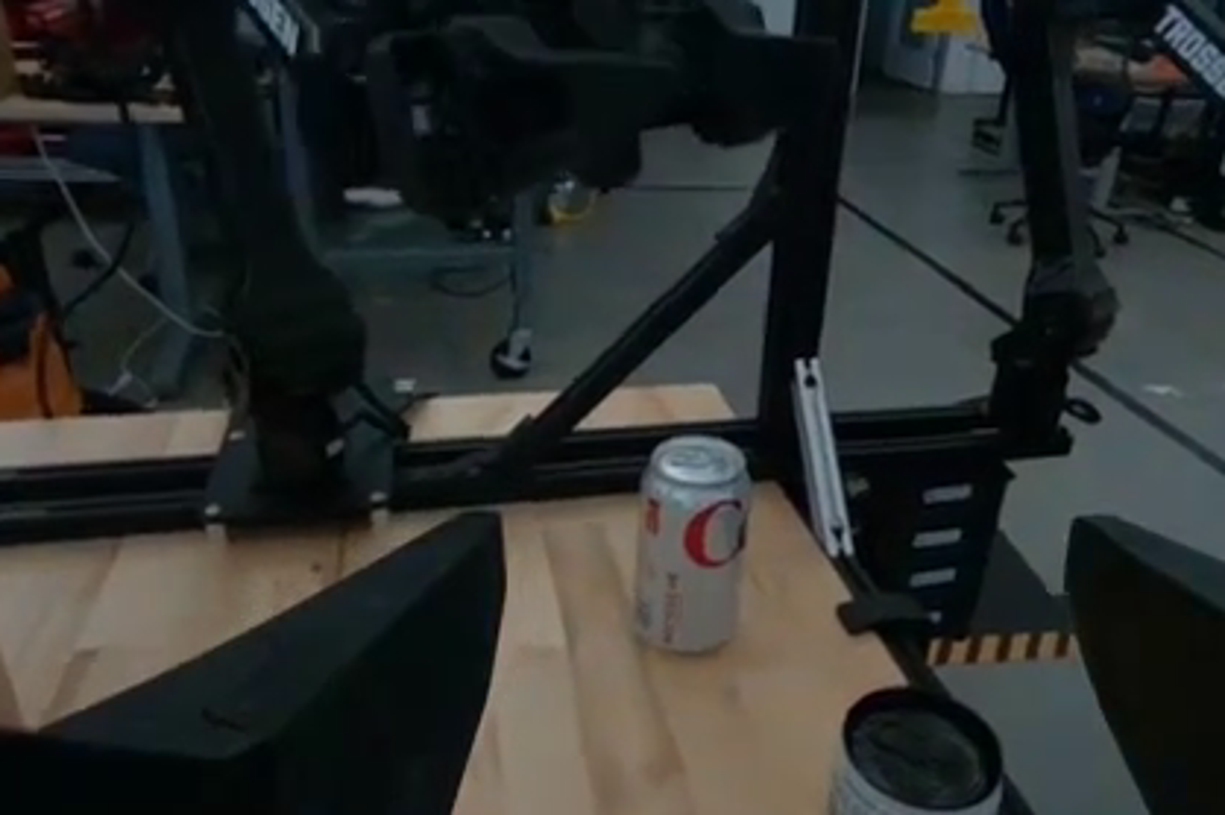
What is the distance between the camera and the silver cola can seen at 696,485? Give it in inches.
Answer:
21.0 in
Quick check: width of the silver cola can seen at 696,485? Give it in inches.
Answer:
2.3 in
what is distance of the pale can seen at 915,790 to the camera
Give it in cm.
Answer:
30.5 cm
